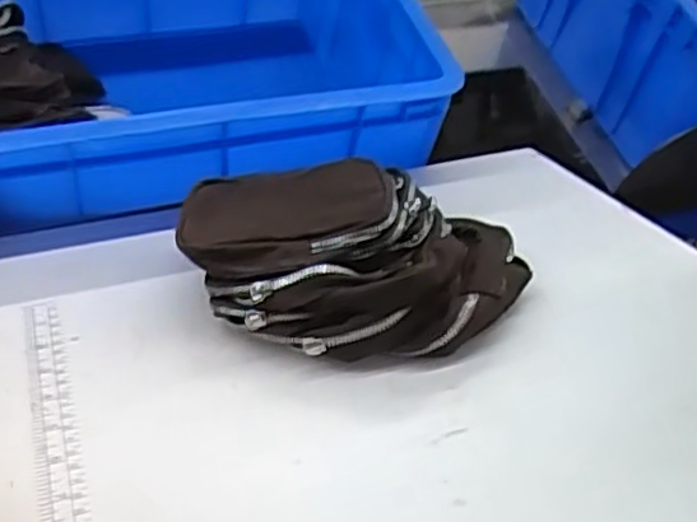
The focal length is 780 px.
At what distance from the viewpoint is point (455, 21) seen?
103.7 cm

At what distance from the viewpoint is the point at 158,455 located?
0.406 meters

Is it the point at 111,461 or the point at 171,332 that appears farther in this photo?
the point at 171,332

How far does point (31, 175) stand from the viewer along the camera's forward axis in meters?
0.551

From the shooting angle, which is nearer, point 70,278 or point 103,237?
point 70,278

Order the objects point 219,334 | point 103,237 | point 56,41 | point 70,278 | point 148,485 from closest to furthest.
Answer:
point 148,485 → point 219,334 → point 70,278 → point 103,237 → point 56,41

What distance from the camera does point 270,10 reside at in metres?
0.913

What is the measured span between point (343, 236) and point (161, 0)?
529mm

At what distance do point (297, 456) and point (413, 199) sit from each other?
177 millimetres

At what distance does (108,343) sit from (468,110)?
638mm

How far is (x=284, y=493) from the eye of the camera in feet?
1.342

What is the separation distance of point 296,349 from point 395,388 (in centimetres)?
6.0

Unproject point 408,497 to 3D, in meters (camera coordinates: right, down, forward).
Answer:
(0.031, 0.124, 0.407)

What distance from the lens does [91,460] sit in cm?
40.5

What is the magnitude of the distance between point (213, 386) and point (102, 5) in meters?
0.565

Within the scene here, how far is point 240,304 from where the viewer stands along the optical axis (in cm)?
44.3

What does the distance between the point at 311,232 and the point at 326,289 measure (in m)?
0.047

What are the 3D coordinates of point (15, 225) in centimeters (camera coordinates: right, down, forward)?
(-24.9, -2.6, 58.0)

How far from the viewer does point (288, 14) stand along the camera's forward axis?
36.31 inches

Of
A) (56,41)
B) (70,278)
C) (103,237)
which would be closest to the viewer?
(70,278)

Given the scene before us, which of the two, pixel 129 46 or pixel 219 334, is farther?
pixel 129 46

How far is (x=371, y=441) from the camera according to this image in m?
0.407

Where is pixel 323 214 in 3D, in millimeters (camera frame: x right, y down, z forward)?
(-16, -29, 476)
